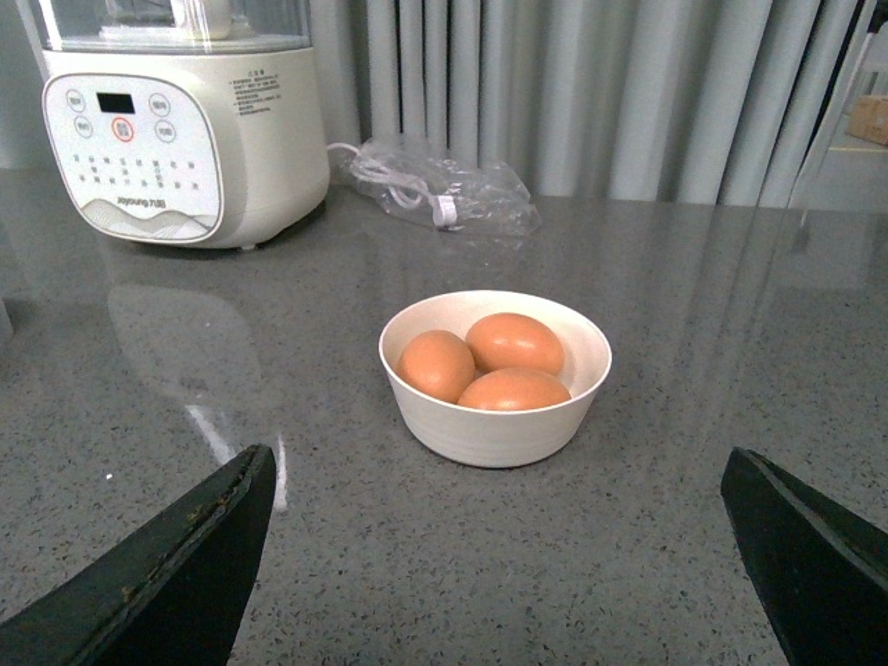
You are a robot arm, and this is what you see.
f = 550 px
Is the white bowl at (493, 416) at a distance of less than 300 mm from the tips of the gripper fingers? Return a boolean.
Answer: true
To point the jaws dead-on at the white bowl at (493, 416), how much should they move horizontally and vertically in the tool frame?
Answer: right by 13 mm; down by 79 mm
